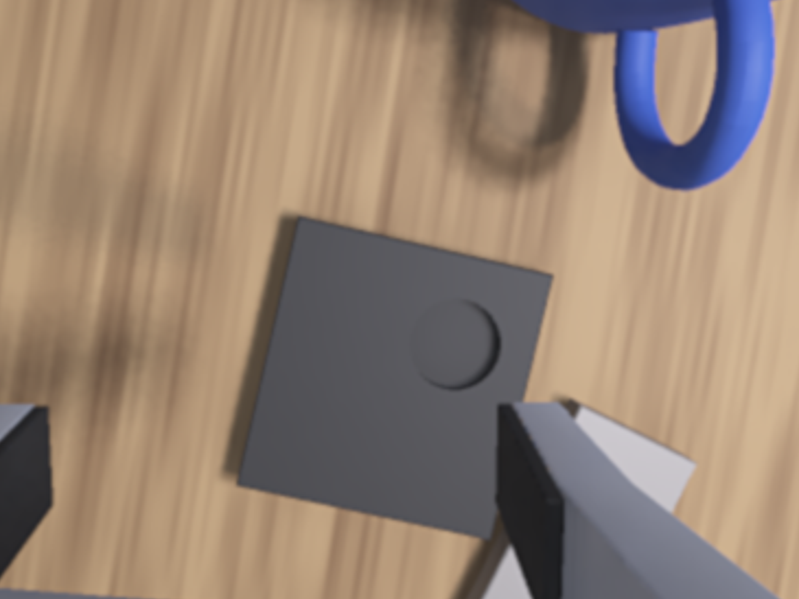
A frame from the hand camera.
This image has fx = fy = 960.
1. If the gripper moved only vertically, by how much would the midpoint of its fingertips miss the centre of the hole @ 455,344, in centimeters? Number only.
4.3
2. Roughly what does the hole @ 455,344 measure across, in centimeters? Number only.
2.4
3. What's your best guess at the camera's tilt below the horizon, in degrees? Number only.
82
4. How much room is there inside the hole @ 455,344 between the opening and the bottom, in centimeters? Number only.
0.4
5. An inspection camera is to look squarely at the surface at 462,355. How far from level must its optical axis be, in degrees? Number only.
90
